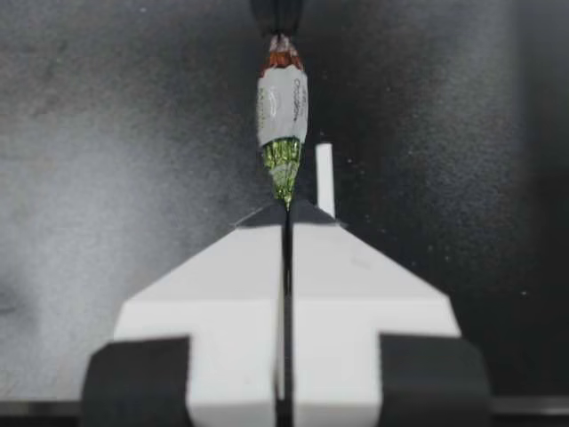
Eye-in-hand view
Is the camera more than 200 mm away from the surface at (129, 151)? yes
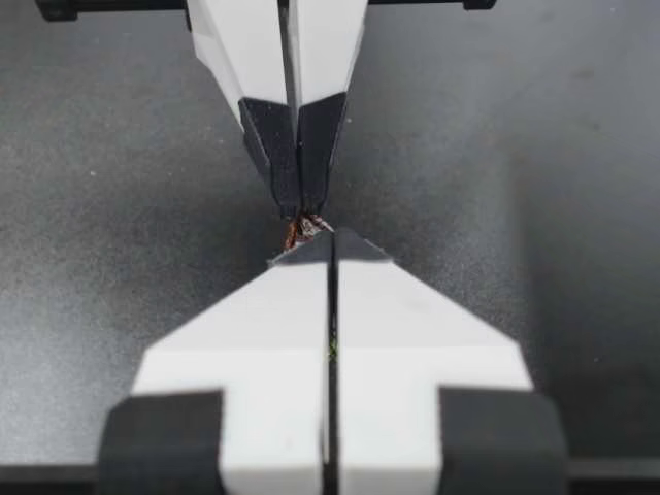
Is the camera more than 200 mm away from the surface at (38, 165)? yes
